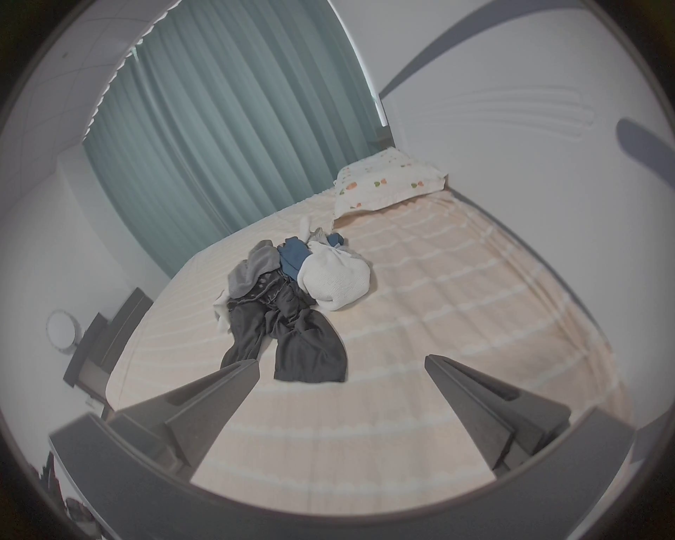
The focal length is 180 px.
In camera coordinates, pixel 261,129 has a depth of 45.6 inches.
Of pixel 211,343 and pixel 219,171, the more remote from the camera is pixel 219,171.
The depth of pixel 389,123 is 33.4 inches.
